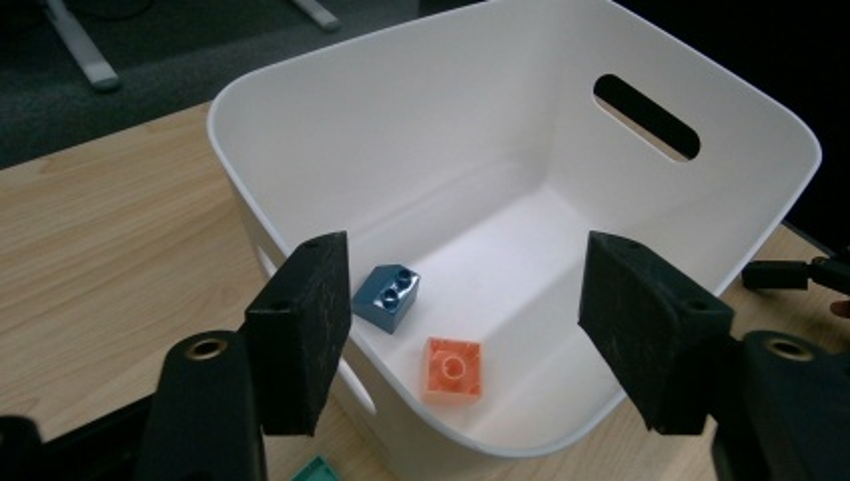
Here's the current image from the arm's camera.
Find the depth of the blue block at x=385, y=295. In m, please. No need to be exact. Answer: 0.26 m
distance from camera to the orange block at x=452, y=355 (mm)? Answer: 258 mm
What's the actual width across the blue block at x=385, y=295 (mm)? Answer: 31 mm
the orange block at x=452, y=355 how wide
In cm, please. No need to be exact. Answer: 3 cm
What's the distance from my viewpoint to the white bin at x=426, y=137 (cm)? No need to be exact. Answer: 29 cm
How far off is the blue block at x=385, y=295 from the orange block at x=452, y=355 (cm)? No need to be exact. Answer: 5 cm
